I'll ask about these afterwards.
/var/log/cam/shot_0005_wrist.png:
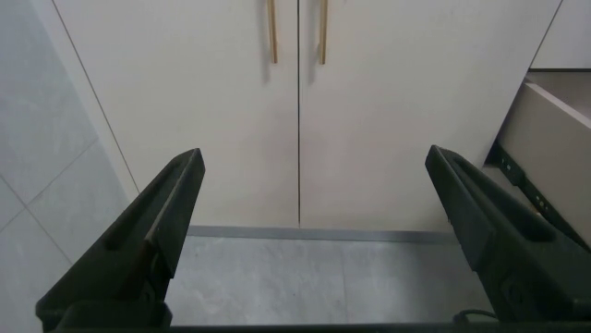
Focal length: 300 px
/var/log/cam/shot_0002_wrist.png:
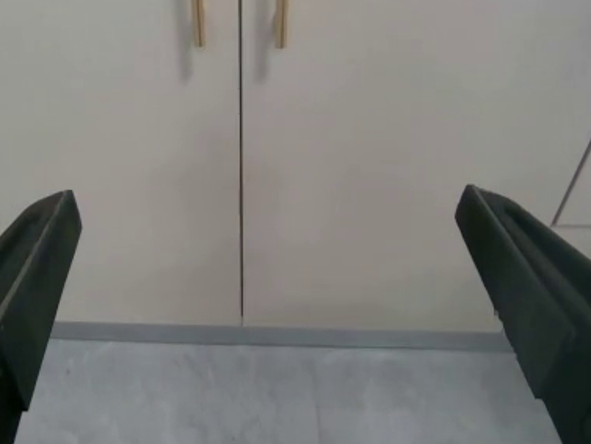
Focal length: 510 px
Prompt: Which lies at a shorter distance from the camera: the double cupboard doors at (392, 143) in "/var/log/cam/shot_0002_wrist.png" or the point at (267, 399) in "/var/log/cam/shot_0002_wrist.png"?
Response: The double cupboard doors at (392, 143) in "/var/log/cam/shot_0002_wrist.png"

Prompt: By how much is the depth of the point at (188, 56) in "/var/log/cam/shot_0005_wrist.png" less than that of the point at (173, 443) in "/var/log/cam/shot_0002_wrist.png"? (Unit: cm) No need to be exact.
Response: 21 cm

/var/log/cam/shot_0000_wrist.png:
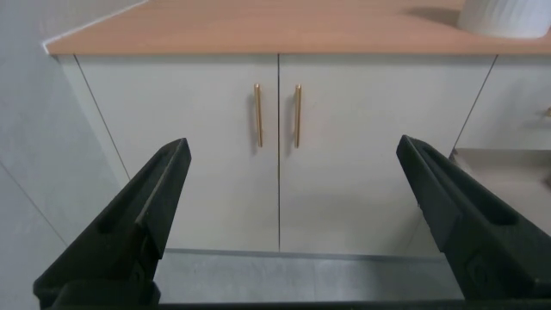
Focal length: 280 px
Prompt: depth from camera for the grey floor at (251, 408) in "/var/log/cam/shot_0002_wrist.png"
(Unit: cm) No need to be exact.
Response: ~80 cm

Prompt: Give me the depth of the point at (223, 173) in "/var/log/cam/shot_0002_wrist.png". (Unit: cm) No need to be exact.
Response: ~62 cm

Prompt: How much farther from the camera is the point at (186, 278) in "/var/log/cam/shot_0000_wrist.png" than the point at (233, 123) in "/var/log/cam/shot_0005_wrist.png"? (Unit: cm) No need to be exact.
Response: 35 cm

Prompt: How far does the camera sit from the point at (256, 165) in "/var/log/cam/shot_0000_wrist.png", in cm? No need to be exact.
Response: ~69 cm

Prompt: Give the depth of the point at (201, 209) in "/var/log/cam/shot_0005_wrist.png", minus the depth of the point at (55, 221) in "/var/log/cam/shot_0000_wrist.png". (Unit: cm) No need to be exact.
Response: 20 cm

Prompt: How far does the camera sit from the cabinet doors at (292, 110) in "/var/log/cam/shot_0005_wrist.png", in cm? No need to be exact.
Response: ~59 cm

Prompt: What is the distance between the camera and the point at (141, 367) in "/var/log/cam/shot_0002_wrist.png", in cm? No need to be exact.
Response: ~83 cm

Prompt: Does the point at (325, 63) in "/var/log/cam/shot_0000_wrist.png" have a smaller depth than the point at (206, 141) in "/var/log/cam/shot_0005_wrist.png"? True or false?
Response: True

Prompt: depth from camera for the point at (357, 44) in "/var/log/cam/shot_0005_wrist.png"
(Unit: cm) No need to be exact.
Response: ~50 cm

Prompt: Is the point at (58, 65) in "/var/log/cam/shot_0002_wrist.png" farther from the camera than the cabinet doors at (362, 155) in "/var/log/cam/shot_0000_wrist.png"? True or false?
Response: False

